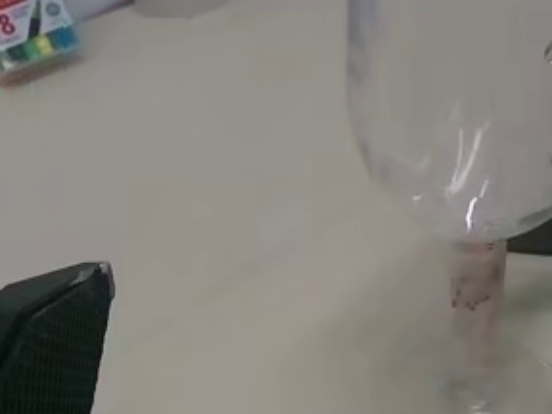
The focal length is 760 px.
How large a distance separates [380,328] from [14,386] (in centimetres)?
24.2

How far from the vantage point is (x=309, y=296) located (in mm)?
326

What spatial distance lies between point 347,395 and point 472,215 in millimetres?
126

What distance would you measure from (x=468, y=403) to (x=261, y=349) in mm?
84

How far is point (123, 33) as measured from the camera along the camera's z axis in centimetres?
65.2

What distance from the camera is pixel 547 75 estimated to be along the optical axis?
0.154m

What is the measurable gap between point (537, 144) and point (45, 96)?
46.3 cm

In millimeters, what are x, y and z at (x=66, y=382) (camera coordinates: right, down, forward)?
(-23, 20, 86)

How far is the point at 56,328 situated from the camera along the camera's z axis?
0.084 meters

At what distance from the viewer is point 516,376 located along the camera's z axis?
270 millimetres

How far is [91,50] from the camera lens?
24.65 inches

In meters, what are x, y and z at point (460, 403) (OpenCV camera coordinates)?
(0.066, 0.070, 0.265)

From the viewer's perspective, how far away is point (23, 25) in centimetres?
57.6

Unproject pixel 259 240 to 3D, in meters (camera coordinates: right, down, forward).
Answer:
(-0.007, 0.016, 0.366)

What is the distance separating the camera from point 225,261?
1.165 feet

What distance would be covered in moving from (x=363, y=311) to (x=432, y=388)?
50mm

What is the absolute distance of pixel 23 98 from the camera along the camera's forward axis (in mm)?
563
